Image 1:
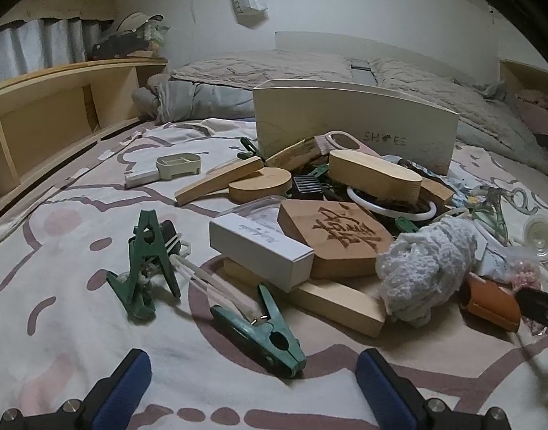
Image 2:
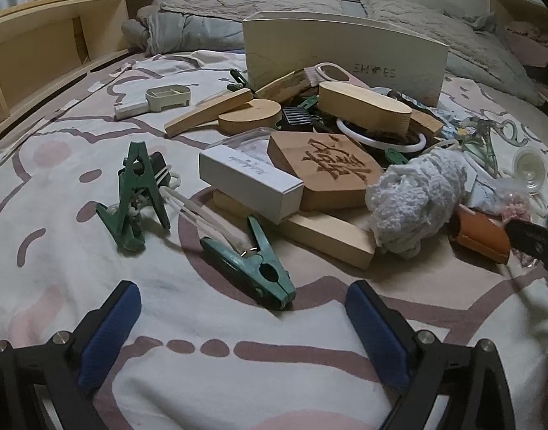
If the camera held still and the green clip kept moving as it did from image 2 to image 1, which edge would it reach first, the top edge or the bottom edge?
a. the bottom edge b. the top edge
a.
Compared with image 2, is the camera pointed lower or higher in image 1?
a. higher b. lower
a.
